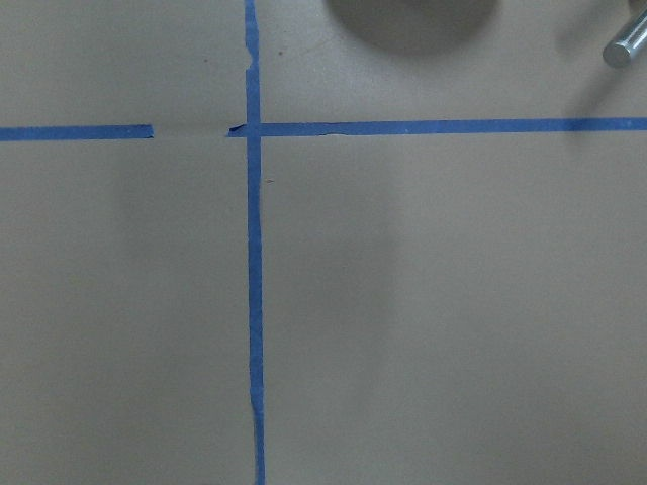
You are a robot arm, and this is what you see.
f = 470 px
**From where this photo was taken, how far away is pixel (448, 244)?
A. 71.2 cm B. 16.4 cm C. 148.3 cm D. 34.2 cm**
D

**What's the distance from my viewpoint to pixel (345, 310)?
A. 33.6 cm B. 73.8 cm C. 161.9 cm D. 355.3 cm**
A

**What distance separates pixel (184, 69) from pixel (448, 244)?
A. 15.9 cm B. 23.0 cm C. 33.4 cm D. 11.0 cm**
B

